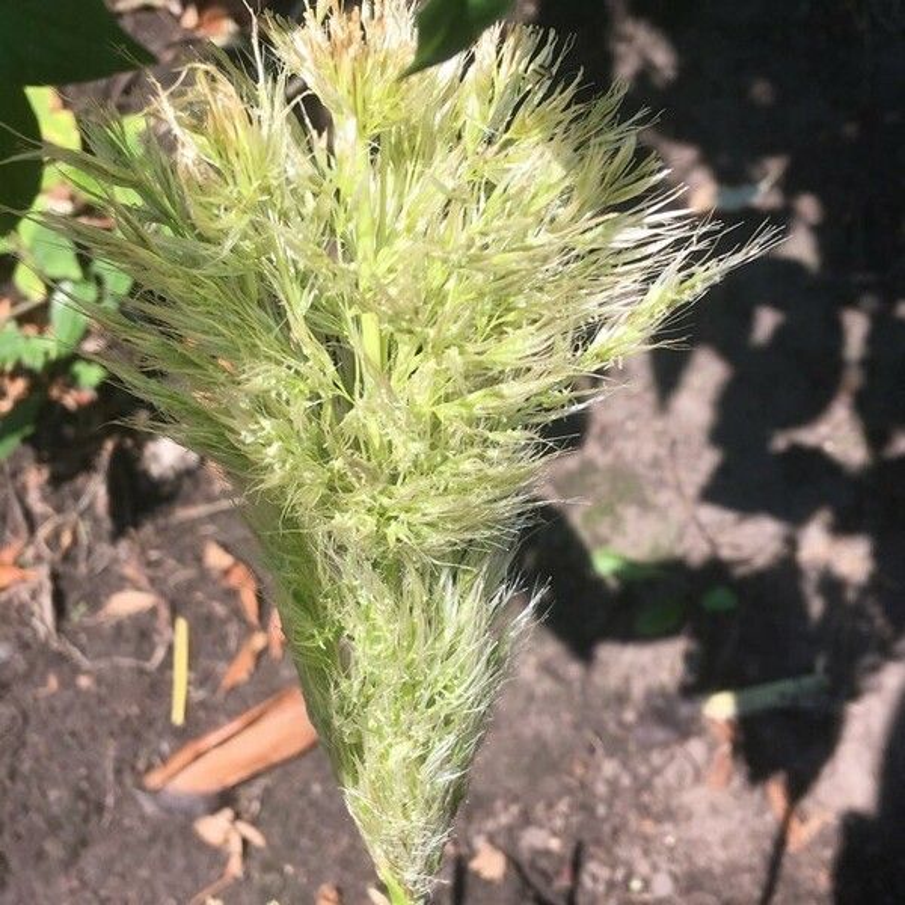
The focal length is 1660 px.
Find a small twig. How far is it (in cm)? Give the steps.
Position in the image: (201, 510)
Opposite edges: (168, 519), (236, 501)
Span in the image = sqrt((236 - 168)^2 + (519 - 501)^2) = 70 px
Physical span ≈ 2.8 cm
Depth = focal length * physical span / span in the image = 1660 * 2.8 / 70 = 66.4 cm
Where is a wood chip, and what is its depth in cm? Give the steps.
Position in the image: (239, 748)
Opposite edges: (151, 791), (306, 714)
Span in the image = sqrt((306 - 151)^2 + (791 - 714)^2) = 173 px
Physical span ≈ 6.5 cm
Depth = focal length * physical span / span in the image = 1660 * 6.5 / 173 = 62.4 cm
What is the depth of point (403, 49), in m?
0.354
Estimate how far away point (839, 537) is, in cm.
66.8
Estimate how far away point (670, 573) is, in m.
0.661
